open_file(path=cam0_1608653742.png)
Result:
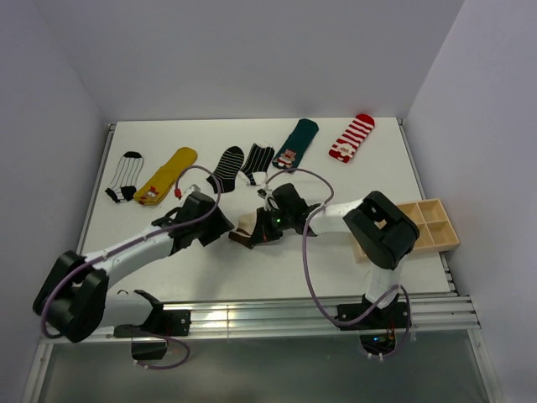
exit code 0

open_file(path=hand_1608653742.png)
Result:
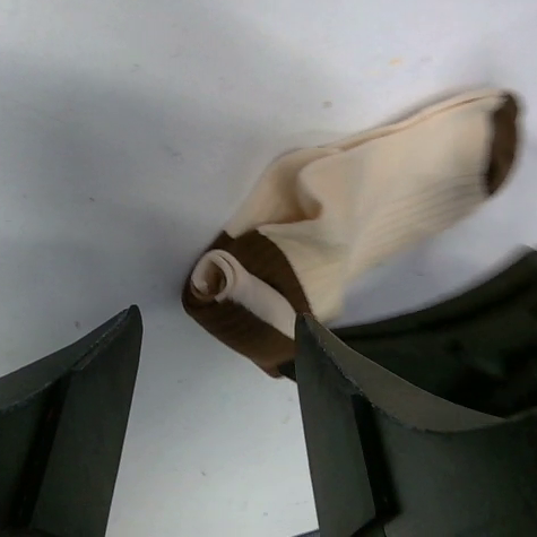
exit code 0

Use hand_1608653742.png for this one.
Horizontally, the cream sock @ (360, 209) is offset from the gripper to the right.
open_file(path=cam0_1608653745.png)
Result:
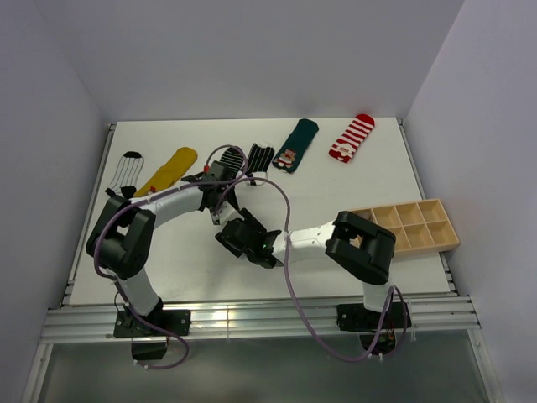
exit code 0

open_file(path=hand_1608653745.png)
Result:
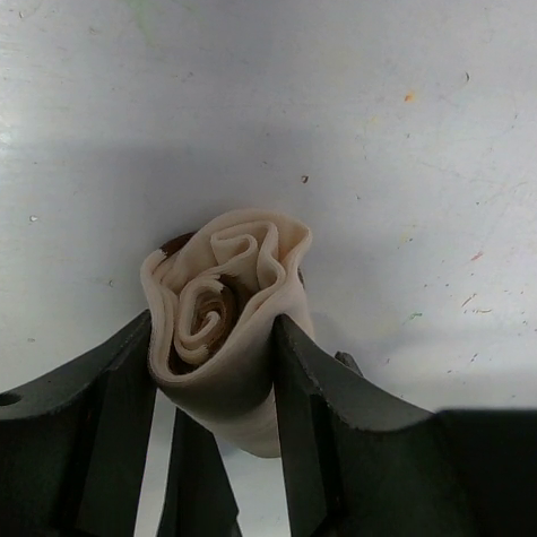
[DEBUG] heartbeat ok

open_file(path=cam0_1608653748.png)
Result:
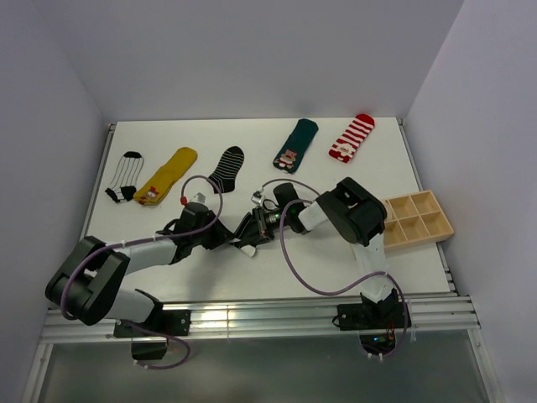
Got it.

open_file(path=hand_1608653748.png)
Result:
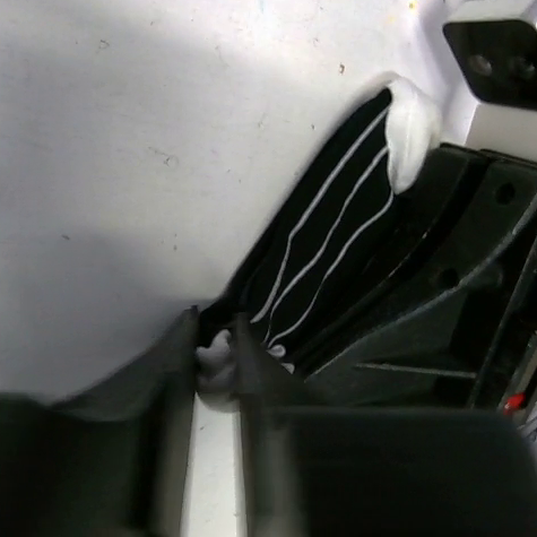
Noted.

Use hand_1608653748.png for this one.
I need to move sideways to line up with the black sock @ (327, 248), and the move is 4.1 cm to the right.
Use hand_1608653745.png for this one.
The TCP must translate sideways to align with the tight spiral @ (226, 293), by 0.3 cm to the right.
